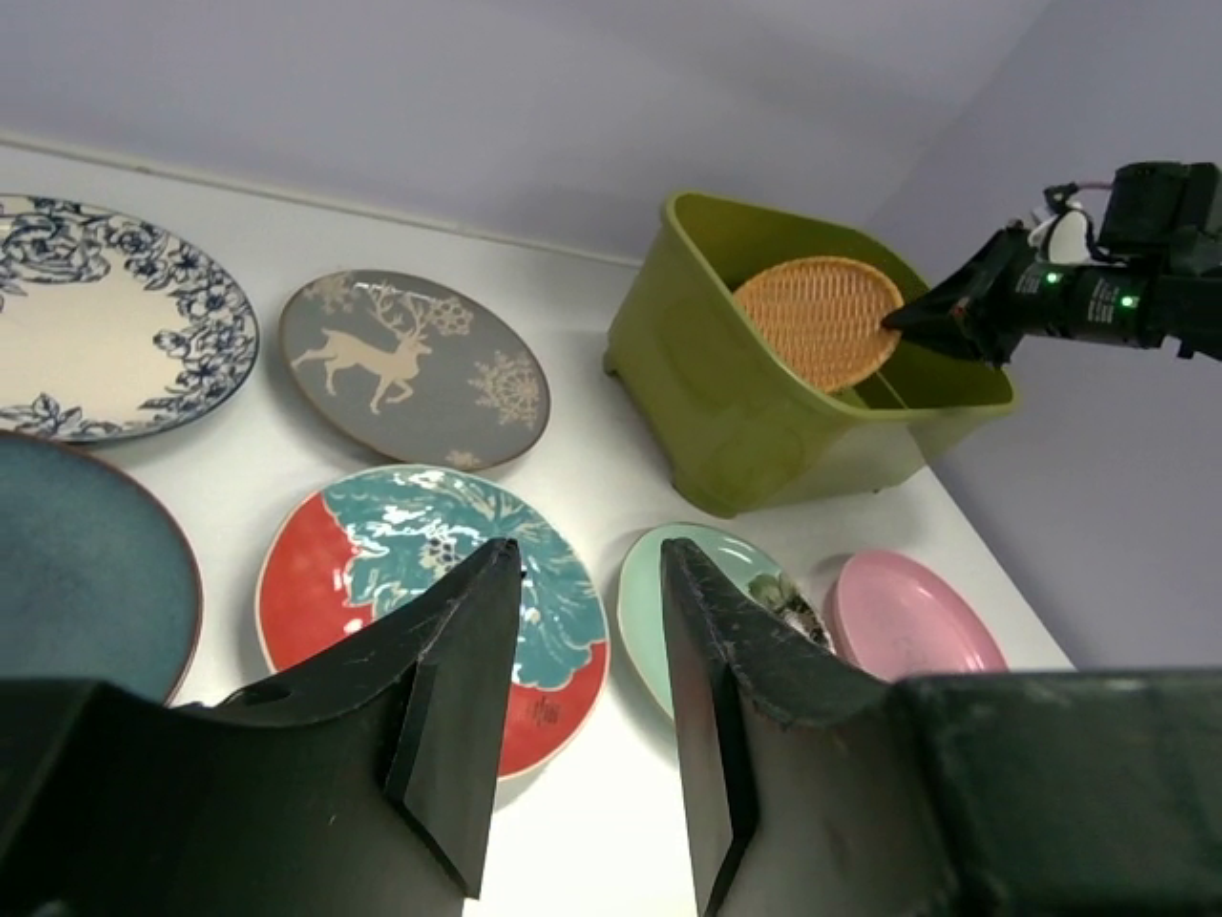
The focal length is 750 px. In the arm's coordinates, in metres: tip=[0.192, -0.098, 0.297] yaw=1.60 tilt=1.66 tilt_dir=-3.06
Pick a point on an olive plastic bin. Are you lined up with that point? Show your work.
Olive plastic bin: pixel (753, 440)
Where the gripper would land, going straight down: (316, 900)
Offset right in the picture ≈ 0.227 m
Offset up in the picture ≈ 0.334 m
Picture right, in the arm's axes = (cos(yaw), sin(yaw)) = (cos(1.60), sin(1.60)) = (-0.029, 1.000)
Picture up, in the arm's axes = (-sin(yaw), cos(yaw)) = (-1.000, -0.029)
Move = offset right * picture right + offset up * picture up = 0.227 * (-0.029, 1.000) + 0.334 * (-1.000, -0.029) = (-0.341, 0.217) m
New position = tip + move = (0.192, -0.098) + (-0.341, 0.217) = (-0.149, 0.119) m
Distance to move = sqrt((-0.341)^2 + 0.217^2) = 0.404 m
Lined up (within 0.02 m)? 0.404 >= 0.02, so no
